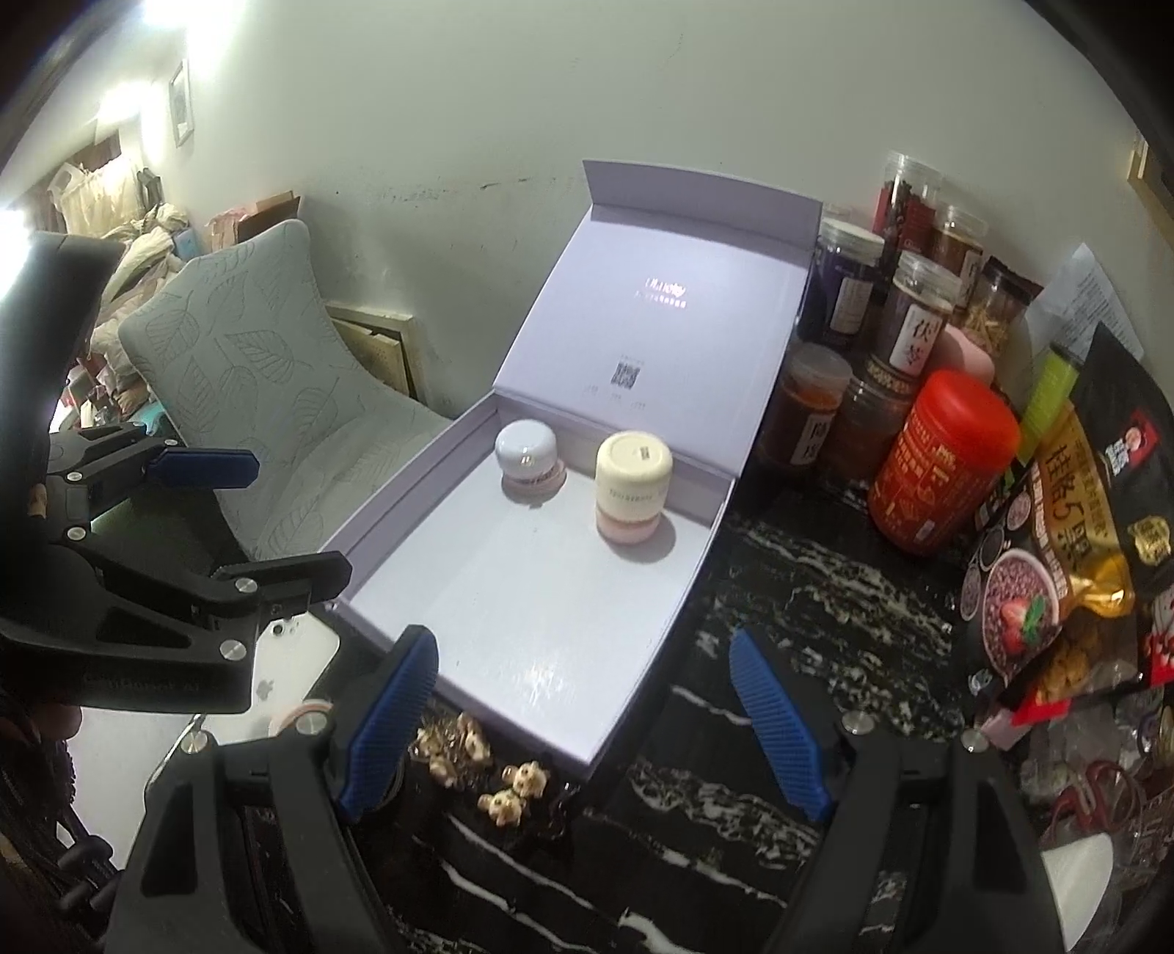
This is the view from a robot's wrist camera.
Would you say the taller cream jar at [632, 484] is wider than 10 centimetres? No.
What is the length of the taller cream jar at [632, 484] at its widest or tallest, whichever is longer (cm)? 8.7 centimetres.
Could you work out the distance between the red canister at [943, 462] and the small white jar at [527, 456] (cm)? 33.7 centimetres.
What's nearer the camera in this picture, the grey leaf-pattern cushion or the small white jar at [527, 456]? The small white jar.
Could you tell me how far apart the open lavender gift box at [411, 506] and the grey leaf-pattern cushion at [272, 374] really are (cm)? 53.3 centimetres.
